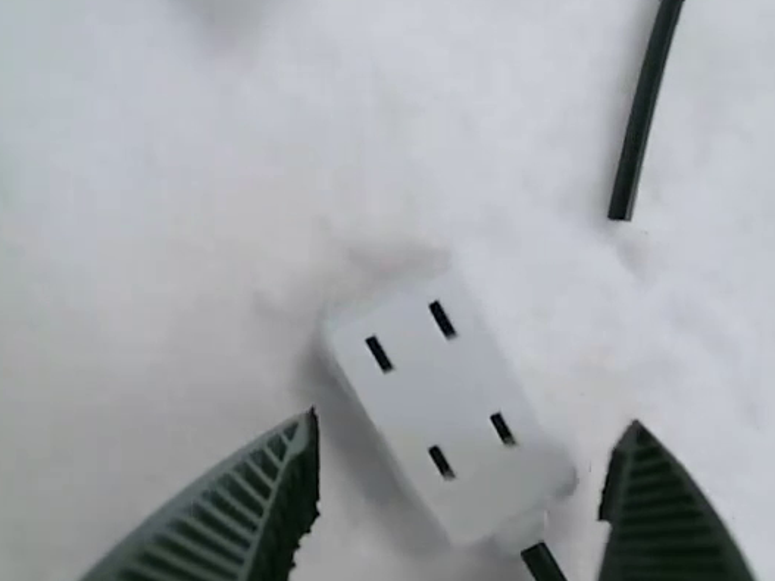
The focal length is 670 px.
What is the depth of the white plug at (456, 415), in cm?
11.6
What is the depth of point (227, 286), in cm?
12.5
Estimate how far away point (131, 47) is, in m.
0.118
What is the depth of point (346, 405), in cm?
13.1
